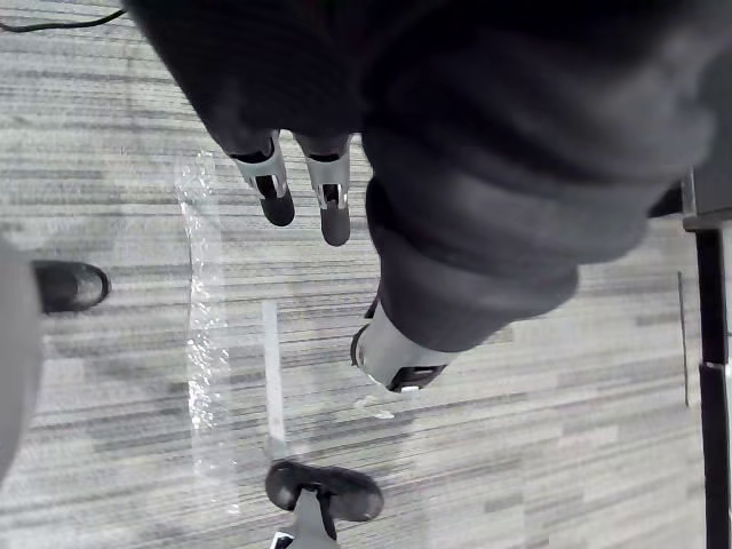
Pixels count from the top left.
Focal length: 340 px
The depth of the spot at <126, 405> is 18.8 in.
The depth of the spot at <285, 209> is 7.3 in.
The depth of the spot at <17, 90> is 17.5 in.
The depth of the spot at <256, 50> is 2.7 in.
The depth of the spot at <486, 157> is 2.2 in.
